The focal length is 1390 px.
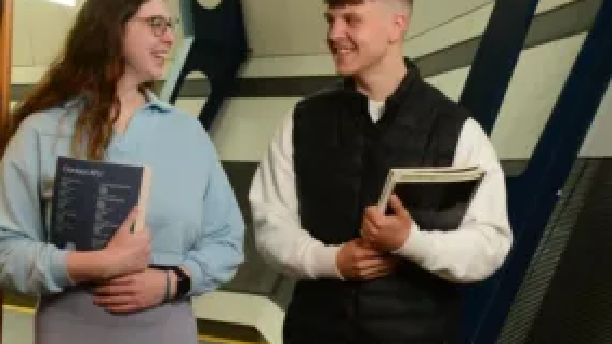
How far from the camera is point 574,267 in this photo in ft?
13.2

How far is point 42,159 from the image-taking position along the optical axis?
2.81 meters

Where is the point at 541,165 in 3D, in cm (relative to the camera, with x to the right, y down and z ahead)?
(70, -2, 423)

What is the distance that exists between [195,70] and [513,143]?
5391mm

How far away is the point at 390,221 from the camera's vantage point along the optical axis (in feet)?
9.37

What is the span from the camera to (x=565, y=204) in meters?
4.27

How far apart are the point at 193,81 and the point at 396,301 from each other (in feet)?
25.2

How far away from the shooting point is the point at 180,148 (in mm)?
2900

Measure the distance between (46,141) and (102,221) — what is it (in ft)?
0.75

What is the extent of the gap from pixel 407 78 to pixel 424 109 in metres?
0.08

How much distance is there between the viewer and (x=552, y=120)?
422 cm

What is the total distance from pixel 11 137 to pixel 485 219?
1026 millimetres

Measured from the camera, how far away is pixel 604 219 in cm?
394

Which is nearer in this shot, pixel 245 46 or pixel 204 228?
pixel 204 228

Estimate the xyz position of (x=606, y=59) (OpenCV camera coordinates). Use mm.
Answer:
(880, -331, 4192)

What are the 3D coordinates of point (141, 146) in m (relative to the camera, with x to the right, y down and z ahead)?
(-0.34, -0.05, 2.85)

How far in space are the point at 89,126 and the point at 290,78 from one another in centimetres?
683

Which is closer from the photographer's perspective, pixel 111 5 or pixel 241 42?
pixel 111 5

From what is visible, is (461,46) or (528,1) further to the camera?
(461,46)

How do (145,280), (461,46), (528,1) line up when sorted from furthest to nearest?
(461,46) > (528,1) > (145,280)

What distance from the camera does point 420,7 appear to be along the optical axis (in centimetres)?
723

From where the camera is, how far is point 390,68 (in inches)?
121

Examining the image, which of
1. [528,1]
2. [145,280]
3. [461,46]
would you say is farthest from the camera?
[461,46]
